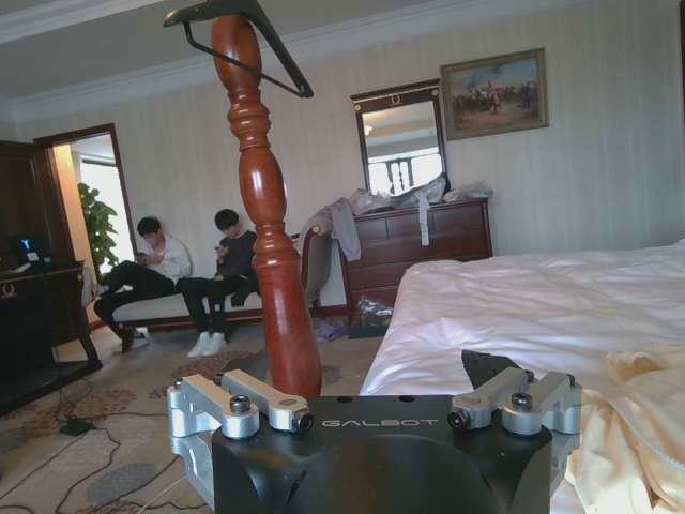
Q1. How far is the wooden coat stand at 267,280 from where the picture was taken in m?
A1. 0.75 m

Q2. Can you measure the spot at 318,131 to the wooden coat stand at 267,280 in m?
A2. 3.25 m

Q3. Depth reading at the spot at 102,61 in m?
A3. 3.66 m

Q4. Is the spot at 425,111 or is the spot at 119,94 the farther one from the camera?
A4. the spot at 119,94

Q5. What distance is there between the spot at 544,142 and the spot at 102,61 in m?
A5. 3.85 m

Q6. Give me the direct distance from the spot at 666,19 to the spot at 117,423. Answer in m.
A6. 4.59 m

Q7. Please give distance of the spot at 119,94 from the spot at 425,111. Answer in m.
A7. 2.96 m

